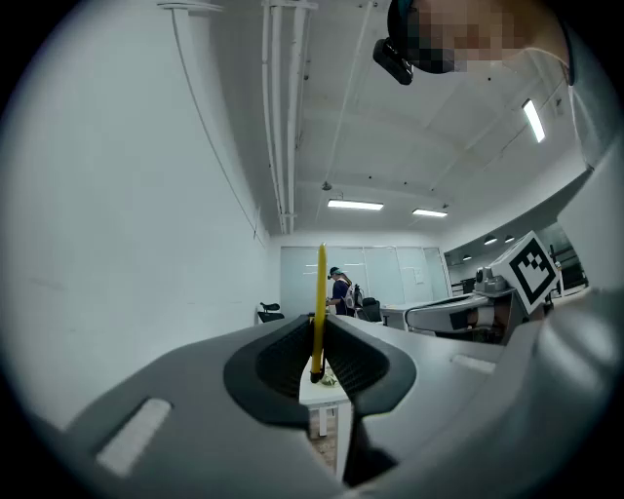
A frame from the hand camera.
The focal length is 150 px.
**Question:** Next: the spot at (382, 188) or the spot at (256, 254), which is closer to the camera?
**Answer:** spot at (256, 254)

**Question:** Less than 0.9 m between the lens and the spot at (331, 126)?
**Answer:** no

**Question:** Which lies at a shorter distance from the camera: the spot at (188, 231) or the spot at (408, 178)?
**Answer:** spot at (188, 231)

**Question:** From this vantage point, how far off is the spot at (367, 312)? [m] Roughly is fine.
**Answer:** 2.9

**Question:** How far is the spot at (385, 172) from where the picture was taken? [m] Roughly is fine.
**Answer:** 3.0

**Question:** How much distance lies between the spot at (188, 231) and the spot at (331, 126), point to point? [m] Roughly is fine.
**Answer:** 2.6

